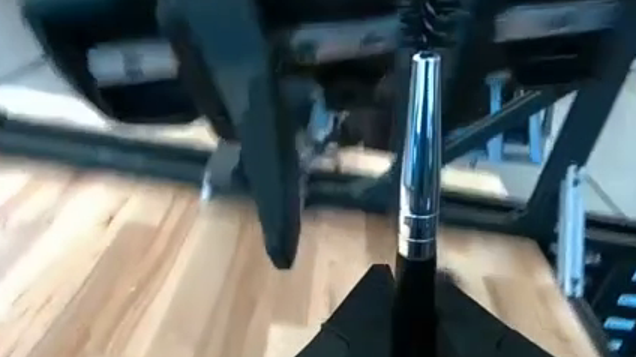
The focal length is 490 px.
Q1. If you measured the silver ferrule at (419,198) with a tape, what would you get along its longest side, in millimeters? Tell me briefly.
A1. Roughly 35 millimeters at its longest.

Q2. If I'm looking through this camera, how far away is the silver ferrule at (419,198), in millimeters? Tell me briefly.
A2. Somewhere near 84 millimeters.

